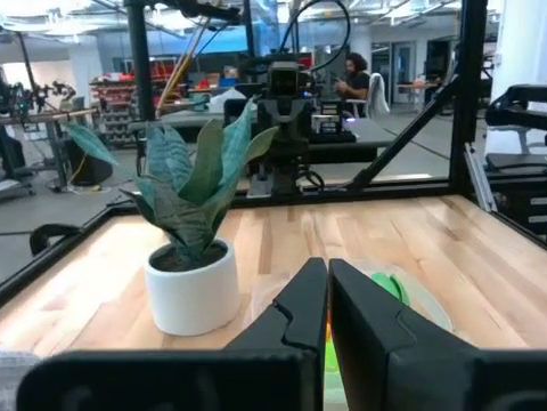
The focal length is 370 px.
Depth of the spot at pixel (327,39) from the viewer?
A: 1968 mm B: 8147 mm C: 16575 mm D: 4004 mm
D: 4004 mm
what is distance of the spot at pixel (226,21) to the camera
A: 1195 mm B: 575 mm C: 277 mm
A: 1195 mm
Which is further into the scene, the spot at pixel (327,172) or the spot at pixel (268,93)?
A: the spot at pixel (327,172) B: the spot at pixel (268,93)
A: the spot at pixel (327,172)
Could you estimate how far the spot at pixel (147,167) is from the camera?
A: 382 mm B: 615 mm
A: 382 mm
How far is it from the spot at pixel (226,21) over to the spot at pixel (268,93)?
A: 146 mm B: 434 mm C: 748 mm D: 252 mm
C: 748 mm
Which one's further back, the spot at pixel (11,126) or the spot at pixel (174,81)?
A: the spot at pixel (11,126) B: the spot at pixel (174,81)
A: the spot at pixel (11,126)
need distance the spot at pixel (327,172) to the spot at pixel (11,126)
A: 3837 mm B: 7859 mm
A: 3837 mm
